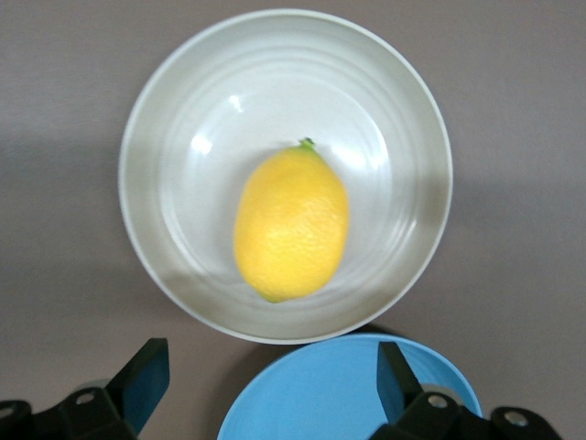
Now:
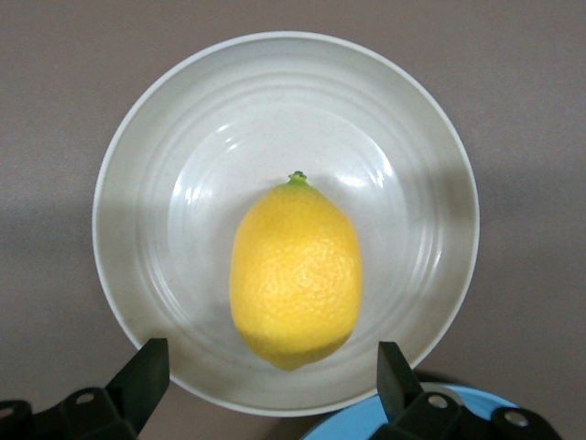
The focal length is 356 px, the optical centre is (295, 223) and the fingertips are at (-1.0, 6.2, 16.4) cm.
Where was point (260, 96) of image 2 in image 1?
[284, 65]
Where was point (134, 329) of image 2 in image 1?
[143, 251]
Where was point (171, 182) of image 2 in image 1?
[193, 128]
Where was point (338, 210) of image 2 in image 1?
[336, 176]
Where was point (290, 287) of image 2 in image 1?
[290, 231]
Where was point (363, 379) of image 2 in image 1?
[330, 322]
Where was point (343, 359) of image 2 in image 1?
[317, 304]
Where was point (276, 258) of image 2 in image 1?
[281, 206]
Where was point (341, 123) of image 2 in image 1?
[350, 102]
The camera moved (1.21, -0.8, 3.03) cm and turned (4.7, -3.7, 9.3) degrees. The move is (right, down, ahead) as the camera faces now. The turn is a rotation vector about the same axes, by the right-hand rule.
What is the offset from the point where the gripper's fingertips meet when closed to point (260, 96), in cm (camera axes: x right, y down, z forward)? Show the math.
Match in image 1: (284, 65)
Lens distortion: small
Corrected for the turn = (284, 65) rotated by (-4.7, 3.7, -9.3) degrees = (285, 101)
Parallax in x = 285 - 260 = 25 px
Pixels from centre = 285 - 295 = -10 px
Depth = (focal length · move right - pixels from centre · move ahead) / parallax = (356 · 1.21 - (-10) · 3.03) / 25 = (430.76 - (-30.3)) / 25 = 461.06 / 25 = 18.4 cm
Right of the camera = (x - centre x) · depth / focal length = (260 - 295) · 18.4 / 356 = -1.8 cm
Down from the camera = (y - centre y) · depth / focal length = (96 - 223) · 18.4 / 356 = -6.6 cm
From the fingertips = (right, down, depth) - fingertips = (-1.8, -6.6, 18.4) - (-1.0, 6.2, 16.4) = (-0.8, -12.8, 2.0) cm
Would closing now pinch that exact spot? no
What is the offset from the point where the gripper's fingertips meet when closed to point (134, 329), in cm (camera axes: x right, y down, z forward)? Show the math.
Match in image 1: (143, 251)
Lens distortion: small
Corrected for the turn = (143, 251) rotated by (-4.7, 3.7, -9.3) degrees = (176, 302)
Parallax in x = 176 - 134 = 42 px
Pixels from centre = 176 - 295 = -119 px
Depth = (focal length · move right - pixels from centre · move ahead) / parallax = (356 · 1.21 - (-119) · 3.03) / 42 = (430.76 - (-360.57)) / 42 = 791.33 / 42 = 18.8 cm
Right of the camera ≈ -8.7 cm
Down from the camera ≈ 5.6 cm
From the fingertips = (right, down, depth) - fingertips = (-8.7, 5.6, 18.8) - (-1.0, 6.2, 16.4) = (-7.7, -0.6, 2.4) cm
Would closing now pinch that exact spot? no
